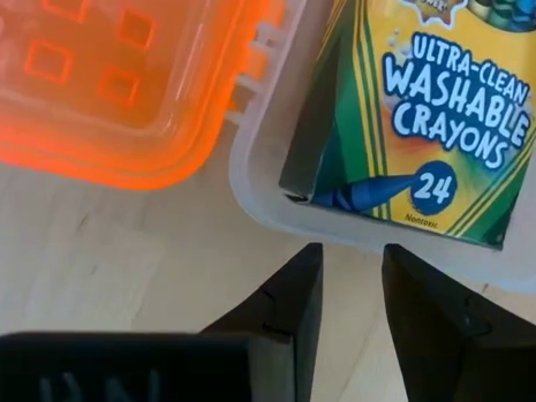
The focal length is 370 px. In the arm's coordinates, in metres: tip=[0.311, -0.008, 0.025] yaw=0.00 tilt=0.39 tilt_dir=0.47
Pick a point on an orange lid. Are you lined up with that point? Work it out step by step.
Orange lid: at (93, 69)
Spot straight below the gripper: (314, 233)
Error right in the picture ~ -0.068 m
Error up in the picture ~ 0.056 m
Picture right, in the arm's axes = (cos(yaw), sin(yaw)) = (cos(0.00), sin(0.00)) = (1.000, 0.000)
Picture up, in the arm's axes = (-sin(yaw), cos(yaw)) = (0.000, 1.000)
Move = error right * picture right + error up * picture up = -0.068 * (1.000, 0.000) + 0.056 * (0.000, 1.000) = (-0.068, 0.056) m
New position = tip + move = (0.311, -0.008) + (-0.068, 0.056) = (0.243, 0.048) m
Length of the move = sqrt((-0.068)**2 + 0.056**2) = 0.088 m
Lined up (within 0.02 m)? 0.088 >= 0.02, so no
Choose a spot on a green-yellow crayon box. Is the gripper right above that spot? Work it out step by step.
Green-yellow crayon box: at (432, 84)
Spot straight below the gripper: (314, 233)
Error right in the picture ~ 0.017 m
Error up in the picture ~ 0.050 m
Picture right, in the arm's axes = (cos(yaw), sin(yaw)) = (cos(0.00), sin(0.00)) = (1.000, 0.000)
Picture up, in the arm's axes = (-sin(yaw), cos(yaw)) = (0.000, 1.000)
Move = error right * picture right + error up * picture up = 0.017 * (1.000, 0.000) + 0.050 * (0.000, 1.000) = (0.017, 0.050) m
New position = tip + move = (0.311, -0.008) + (0.017, 0.050) = (0.328, 0.042) m
Length of the move = sqrt(0.017**2 + 0.050**2) = 0.053 m
Lined up (within 0.02 m)? 0.053 >= 0.02, so no
